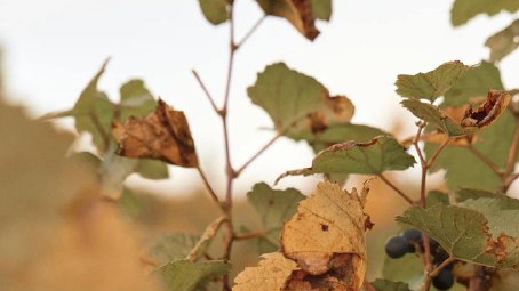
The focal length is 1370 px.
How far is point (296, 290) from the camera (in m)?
0.620
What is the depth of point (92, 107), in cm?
77.7
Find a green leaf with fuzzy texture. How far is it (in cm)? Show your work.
Position in the image: (359, 159)
Opposite edges: (282, 175), (409, 154)
Size in the image = √((409 - 282)² + (175 - 154)²) = 129 px
Physical size ≈ 6.3 cm
Depth = focal length · physical size / size in the image = 1370 · 6.3 / 129 = 66.9 cm
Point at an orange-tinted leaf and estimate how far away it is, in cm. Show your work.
Position in the image: (158, 137)
Opposite edges: (112, 129), (193, 143)
Size in the image = √((193 - 112)² + (143 - 129)²) = 82 px
Physical size ≈ 4.3 cm
Depth = focal length · physical size / size in the image = 1370 · 4.3 / 82 = 71.8 cm
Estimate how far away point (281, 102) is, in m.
0.789
